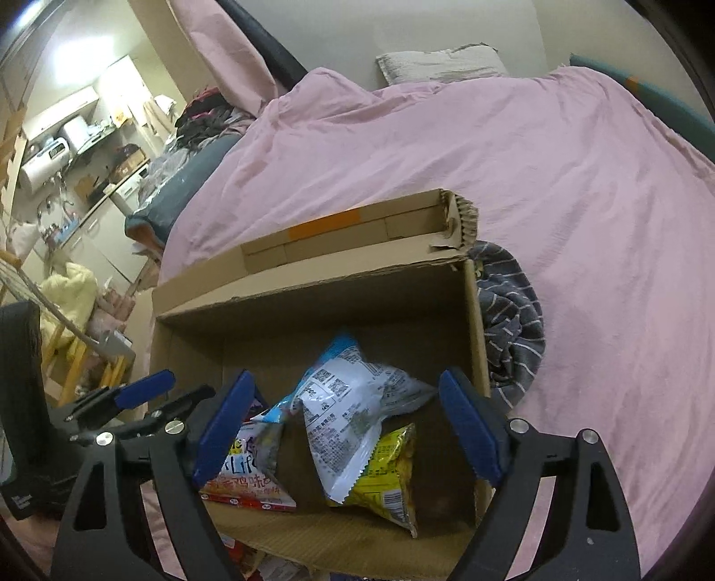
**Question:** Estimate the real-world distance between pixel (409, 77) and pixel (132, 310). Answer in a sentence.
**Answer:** The estimated distance from pixel (132, 310) to pixel (409, 77) is 97 inches.

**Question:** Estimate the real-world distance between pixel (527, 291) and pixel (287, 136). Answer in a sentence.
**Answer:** The estimated distance from pixel (287, 136) to pixel (527, 291) is 28 inches.

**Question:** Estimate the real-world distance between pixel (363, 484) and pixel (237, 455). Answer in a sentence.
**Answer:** The estimated distance from pixel (237, 455) to pixel (363, 484) is 4 inches.

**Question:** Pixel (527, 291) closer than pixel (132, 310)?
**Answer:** Yes.

